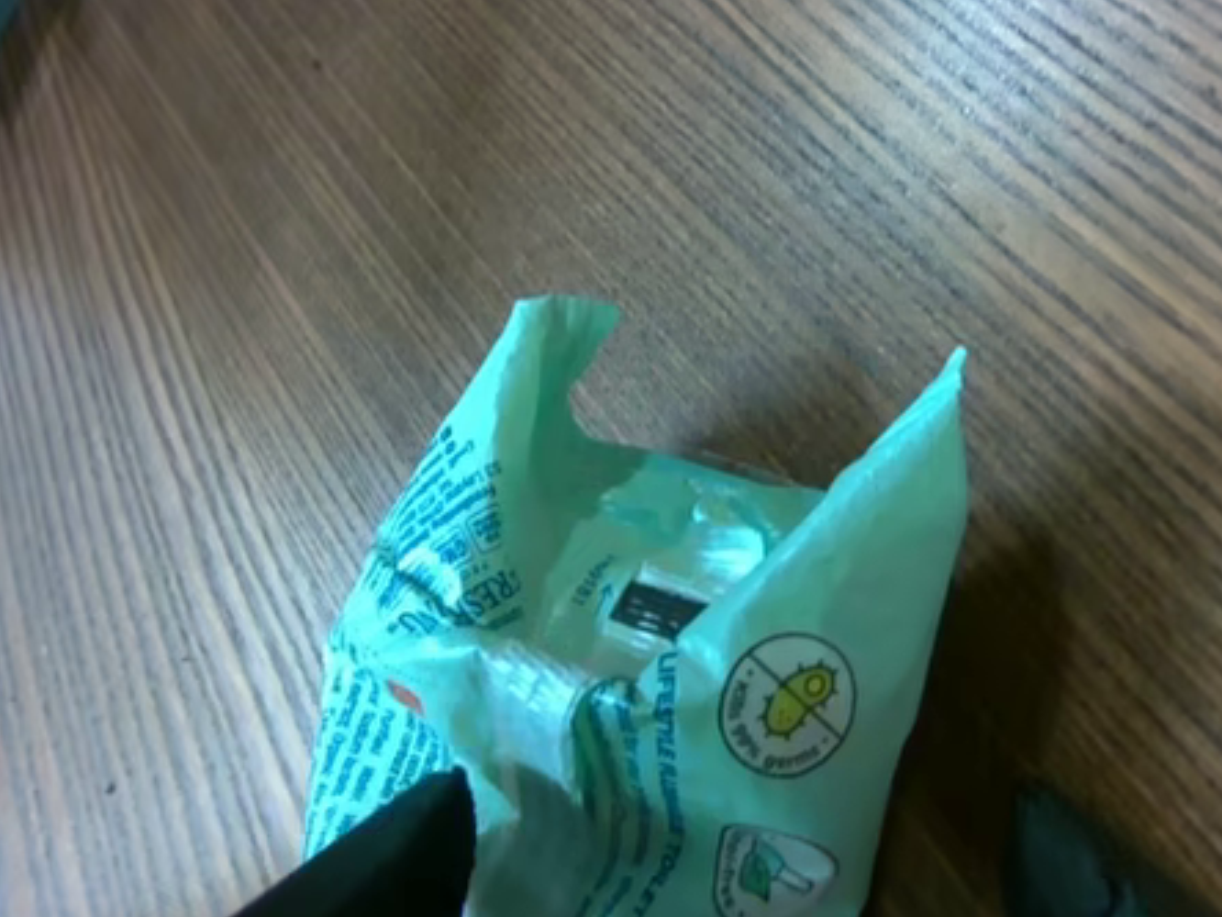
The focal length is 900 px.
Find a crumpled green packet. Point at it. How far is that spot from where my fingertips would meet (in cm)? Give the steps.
Where the fingertips would meet: pixel (735, 818), depth ~ 9.5 cm
Crumpled green packet: pixel (623, 725), depth ~ 7.6 cm
Ahead = object depth - fingertip depth = 7.6 - 9.5 = -1.9 cm
Right of the fingertips ~ -1.0 cm
Down from the fingertips ~ -1.5 cm
Straight-line distance = sqrt(ahead**2 + right**2 + down**2) = sqrt((-1.9)**2 + (-1.0)**2 + (-1.5)**2) = 2.6 cm
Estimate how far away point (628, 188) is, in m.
0.141
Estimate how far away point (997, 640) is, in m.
0.105
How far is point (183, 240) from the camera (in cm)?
19.8
